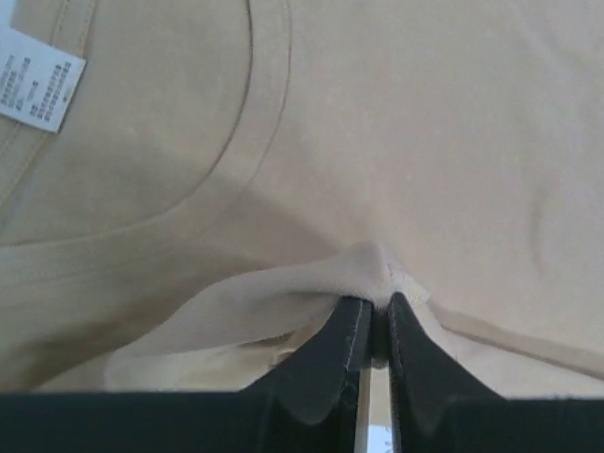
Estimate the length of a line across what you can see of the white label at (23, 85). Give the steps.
Real size ≈ 3.1 cm
Endpoints: (11, 116), (41, 42)
Apparent size = √((41 - 11)² + (116 - 42)²) = 80 px
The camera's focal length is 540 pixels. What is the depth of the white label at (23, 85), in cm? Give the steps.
Depth = focal length × real size / apparent size = 540 × 3.1 / 80 = 20.9 cm
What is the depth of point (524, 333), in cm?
35.8
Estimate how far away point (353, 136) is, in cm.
26.5
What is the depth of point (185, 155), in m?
0.235
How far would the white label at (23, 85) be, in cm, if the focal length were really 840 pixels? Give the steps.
Depth = focal length × real size / apparent size = 840 × 3.1 / 80 = 32.5 cm
